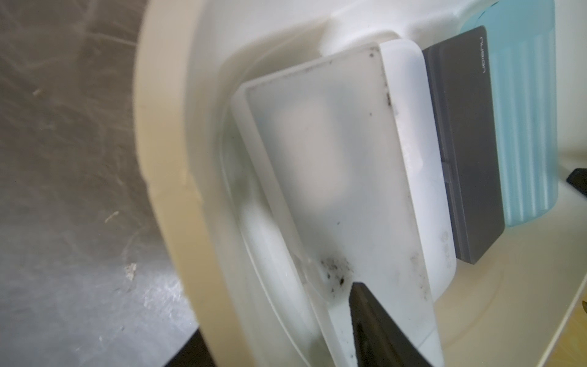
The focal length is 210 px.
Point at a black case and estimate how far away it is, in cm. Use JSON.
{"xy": [457, 59], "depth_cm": 16.3}
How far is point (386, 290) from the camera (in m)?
0.110
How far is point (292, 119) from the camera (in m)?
0.083
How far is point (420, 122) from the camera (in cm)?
15.9
